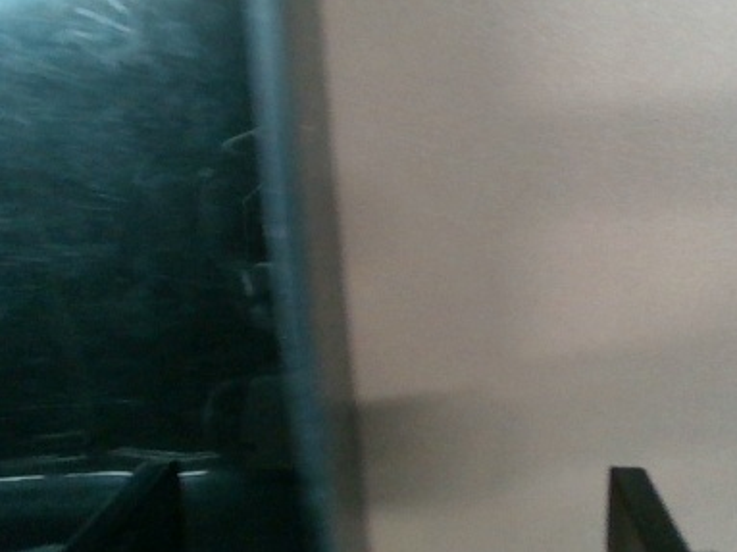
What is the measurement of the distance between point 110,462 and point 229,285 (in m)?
0.066

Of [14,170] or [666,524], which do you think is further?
[14,170]

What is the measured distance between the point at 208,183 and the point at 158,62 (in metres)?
0.034

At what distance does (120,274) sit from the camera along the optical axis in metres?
0.216

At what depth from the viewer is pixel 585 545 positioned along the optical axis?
229 millimetres

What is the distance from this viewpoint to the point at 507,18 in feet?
0.604

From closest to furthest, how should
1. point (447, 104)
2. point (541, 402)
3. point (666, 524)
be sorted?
point (666, 524) → point (447, 104) → point (541, 402)

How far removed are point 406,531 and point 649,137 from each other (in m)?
0.137

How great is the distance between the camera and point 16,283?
8.64 inches

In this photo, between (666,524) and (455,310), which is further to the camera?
(455,310)

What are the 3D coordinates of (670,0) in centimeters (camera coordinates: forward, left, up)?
(17.9, -7.8, 7.1)

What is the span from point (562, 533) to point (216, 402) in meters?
0.111

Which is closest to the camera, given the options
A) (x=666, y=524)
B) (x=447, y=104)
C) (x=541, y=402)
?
(x=666, y=524)

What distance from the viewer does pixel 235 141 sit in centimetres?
20.3

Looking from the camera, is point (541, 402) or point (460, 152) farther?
point (541, 402)

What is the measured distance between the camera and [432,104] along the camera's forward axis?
0.192 meters

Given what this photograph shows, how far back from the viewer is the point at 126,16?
0.639ft

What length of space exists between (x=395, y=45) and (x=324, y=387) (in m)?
0.090

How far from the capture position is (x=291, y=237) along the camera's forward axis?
151 millimetres

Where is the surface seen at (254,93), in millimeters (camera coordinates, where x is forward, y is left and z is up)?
(198, 30, 49)

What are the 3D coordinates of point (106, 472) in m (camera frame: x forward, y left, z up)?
(0.233, 0.076, -0.057)

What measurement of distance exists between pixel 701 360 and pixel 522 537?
77mm

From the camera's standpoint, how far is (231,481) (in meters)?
0.232
